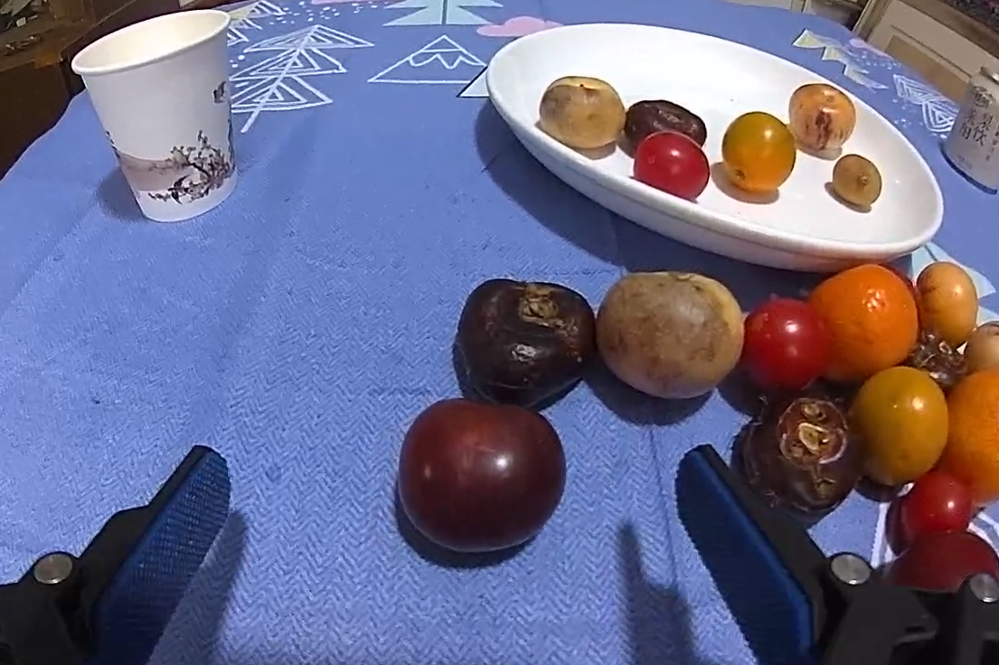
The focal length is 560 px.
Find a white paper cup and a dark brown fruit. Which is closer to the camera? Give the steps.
White paper cup: pixel (155, 80), depth ≈ 18.5 cm
Dark brown fruit: pixel (527, 337), depth ≈ 15.9 cm
Compare the depths: 15.9 < 18.5
Closer: dark brown fruit
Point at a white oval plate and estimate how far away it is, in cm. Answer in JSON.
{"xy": [722, 220], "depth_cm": 17.1}
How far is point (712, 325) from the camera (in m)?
0.142
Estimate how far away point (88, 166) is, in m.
0.268
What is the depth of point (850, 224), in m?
0.223
